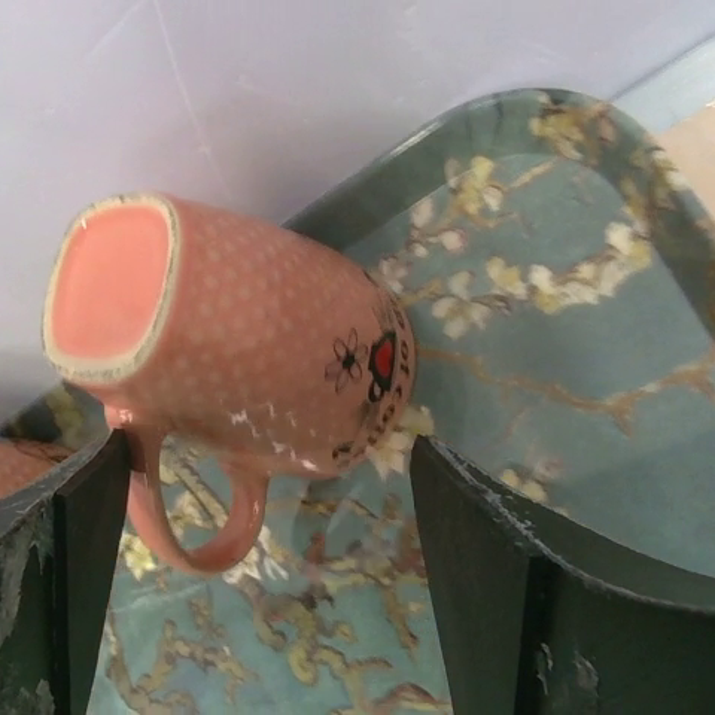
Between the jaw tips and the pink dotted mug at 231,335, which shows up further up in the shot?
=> The pink dotted mug at 231,335
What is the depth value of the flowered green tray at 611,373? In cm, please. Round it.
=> ~16 centimeters
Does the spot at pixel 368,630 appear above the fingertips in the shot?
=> No
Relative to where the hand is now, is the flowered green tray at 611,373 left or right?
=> Right
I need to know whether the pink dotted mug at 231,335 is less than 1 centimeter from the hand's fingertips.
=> No
